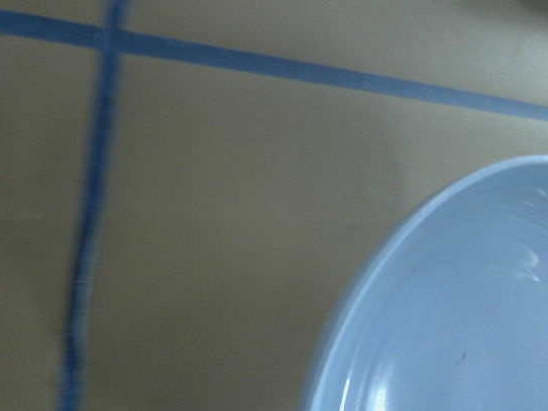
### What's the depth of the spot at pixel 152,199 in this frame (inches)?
Close to 8.7 inches.

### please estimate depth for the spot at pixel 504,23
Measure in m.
The depth is 0.310 meters.

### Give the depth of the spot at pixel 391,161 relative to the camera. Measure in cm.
Around 28.1 centimeters.

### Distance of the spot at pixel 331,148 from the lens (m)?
0.262 meters or so.

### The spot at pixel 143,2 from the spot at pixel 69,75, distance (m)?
Approximately 0.047 meters.

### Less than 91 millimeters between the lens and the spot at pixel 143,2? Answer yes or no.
no

